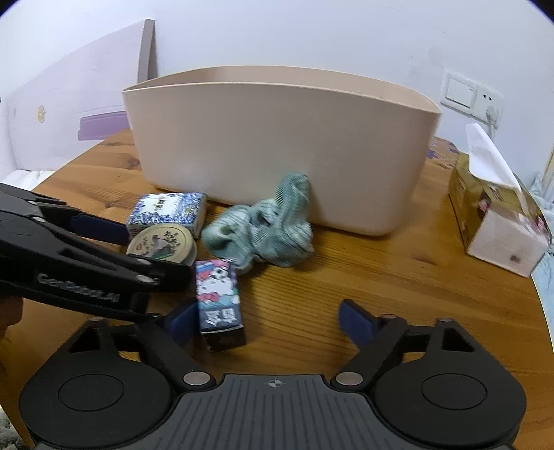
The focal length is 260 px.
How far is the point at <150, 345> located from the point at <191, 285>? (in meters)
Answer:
The distance is about 0.10 m.
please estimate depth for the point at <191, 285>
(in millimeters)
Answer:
Roughly 170 mm.
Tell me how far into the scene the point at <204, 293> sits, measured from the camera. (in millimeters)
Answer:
142 mm from the camera.
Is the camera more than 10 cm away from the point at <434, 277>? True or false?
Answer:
true
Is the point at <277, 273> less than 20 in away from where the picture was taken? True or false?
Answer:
true
